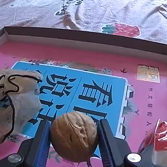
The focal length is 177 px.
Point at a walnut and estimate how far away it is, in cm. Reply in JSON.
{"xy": [74, 137], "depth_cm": 9.8}
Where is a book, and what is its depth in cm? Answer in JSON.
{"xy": [76, 97], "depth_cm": 20.5}
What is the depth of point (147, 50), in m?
0.243
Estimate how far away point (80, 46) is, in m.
0.274
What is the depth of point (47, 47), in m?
0.283
